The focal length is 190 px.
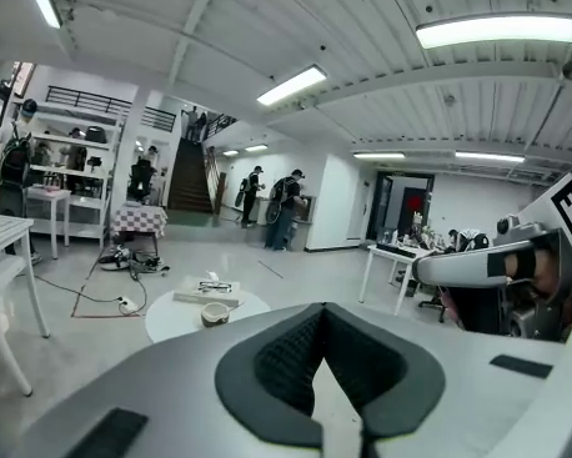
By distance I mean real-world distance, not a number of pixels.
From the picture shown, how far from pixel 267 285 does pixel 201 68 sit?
3.382m

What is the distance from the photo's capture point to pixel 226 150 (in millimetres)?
5652

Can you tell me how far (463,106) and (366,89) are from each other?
4.617 feet

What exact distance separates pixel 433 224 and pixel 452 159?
178.9 centimetres

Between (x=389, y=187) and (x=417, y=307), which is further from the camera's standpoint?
(x=389, y=187)

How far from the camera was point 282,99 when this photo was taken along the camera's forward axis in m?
2.913

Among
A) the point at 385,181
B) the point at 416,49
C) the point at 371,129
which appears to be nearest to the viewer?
the point at 416,49

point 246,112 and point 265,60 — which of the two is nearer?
point 265,60

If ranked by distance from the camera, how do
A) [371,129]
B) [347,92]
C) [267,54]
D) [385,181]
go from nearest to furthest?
[267,54]
[347,92]
[371,129]
[385,181]

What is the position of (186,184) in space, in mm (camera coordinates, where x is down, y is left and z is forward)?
(-1305, 3036, 5448)

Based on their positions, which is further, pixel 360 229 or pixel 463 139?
pixel 360 229

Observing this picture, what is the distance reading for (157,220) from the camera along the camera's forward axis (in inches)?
95.13

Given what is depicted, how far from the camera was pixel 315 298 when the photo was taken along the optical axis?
7.533ft

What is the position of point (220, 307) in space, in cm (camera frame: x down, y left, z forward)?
(28.7, 24.3, 66.9)

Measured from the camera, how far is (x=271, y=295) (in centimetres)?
224.5

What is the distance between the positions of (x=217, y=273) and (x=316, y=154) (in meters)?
3.329

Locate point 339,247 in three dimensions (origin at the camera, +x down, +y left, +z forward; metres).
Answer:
(0.527, -1.429, 4.984)

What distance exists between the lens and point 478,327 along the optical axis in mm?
115

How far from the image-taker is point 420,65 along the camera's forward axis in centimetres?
125.8

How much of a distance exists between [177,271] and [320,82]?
3215 mm

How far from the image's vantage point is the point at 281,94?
81.27 inches

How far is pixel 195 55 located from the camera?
1967 mm

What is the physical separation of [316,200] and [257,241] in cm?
172.3
